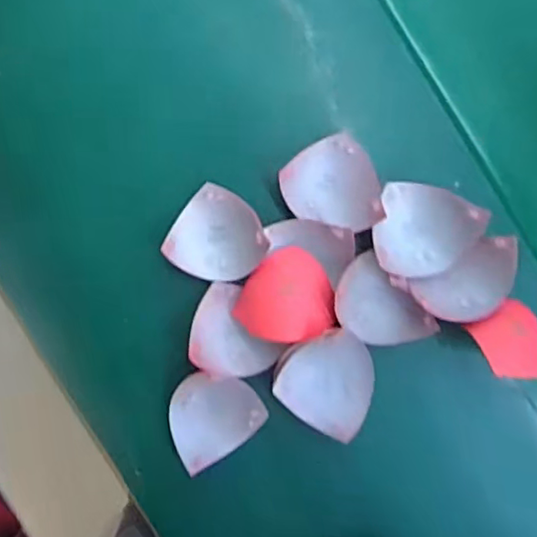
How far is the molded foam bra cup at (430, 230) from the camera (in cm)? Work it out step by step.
Edges: (371, 229), (486, 229)
Physical size ≈ 6.7 cm
Size in pixels = 486 - 371 = 115 px
Focal length ≈ 610 px
Distance from the camera = focal length * physical size / size in pixels = 610 * 6.7 / 115 = 35.5 cm
